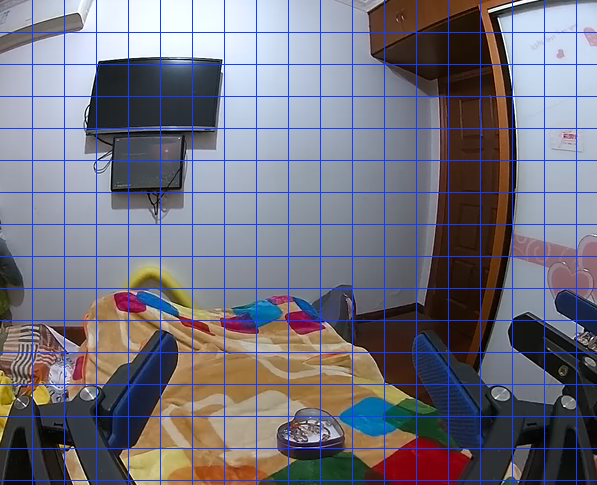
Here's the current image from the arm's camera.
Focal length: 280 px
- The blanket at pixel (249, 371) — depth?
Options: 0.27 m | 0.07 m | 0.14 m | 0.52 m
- 0.52 m
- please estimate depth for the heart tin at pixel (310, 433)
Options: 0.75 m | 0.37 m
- 0.37 m
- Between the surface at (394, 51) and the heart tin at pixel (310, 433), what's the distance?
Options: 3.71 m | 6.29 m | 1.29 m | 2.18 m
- 2.18 m
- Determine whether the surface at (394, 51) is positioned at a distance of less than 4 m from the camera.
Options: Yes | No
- Yes
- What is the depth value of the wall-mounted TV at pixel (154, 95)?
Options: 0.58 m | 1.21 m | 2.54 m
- 1.21 m
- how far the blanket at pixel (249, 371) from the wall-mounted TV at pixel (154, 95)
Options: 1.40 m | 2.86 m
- 1.40 m
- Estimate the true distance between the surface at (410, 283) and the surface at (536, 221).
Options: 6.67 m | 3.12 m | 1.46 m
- 1.46 m
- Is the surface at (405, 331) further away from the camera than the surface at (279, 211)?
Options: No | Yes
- Yes
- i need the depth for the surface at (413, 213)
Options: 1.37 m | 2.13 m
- 2.13 m
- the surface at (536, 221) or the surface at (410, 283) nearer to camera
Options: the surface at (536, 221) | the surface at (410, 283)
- the surface at (536, 221)
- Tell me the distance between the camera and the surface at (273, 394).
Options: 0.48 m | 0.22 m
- 0.48 m
